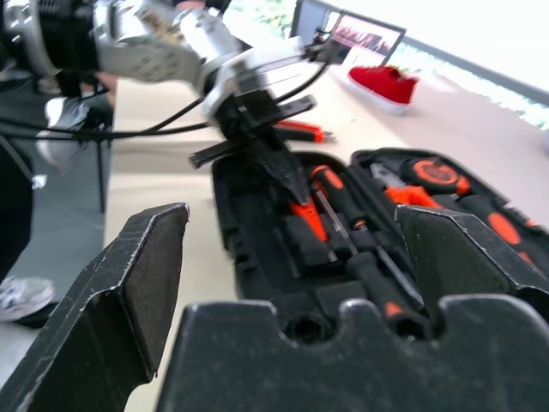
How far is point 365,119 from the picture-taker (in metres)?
0.55

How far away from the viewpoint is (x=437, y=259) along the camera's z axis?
8.1cm

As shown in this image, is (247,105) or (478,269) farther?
(247,105)

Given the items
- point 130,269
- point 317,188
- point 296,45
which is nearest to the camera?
point 130,269

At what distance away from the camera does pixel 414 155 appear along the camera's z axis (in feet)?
1.30

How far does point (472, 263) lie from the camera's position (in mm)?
68

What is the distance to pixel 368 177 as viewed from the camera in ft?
1.10

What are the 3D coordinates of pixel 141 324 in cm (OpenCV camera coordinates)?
(-2.4, 2.2, 6.3)

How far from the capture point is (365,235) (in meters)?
0.27

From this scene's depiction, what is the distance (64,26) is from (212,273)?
0.22m

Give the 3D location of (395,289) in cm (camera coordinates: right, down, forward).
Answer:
(8.9, 6.0, 23.9)

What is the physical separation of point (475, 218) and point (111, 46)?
0.29 meters

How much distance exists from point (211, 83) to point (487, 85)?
774 millimetres

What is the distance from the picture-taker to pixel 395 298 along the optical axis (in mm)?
231

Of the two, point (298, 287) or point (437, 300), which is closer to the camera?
point (437, 300)

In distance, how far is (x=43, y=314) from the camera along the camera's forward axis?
809mm

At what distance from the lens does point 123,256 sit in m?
0.06

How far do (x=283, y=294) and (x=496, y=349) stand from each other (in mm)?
186

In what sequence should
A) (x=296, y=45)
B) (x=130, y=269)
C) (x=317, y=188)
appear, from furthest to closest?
1. (x=317, y=188)
2. (x=296, y=45)
3. (x=130, y=269)

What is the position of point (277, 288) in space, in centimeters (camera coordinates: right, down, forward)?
(0.5, 5.6, 22.7)

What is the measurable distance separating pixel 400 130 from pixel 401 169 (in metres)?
0.20

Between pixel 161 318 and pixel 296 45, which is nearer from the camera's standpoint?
pixel 161 318

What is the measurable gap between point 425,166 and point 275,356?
37.8cm
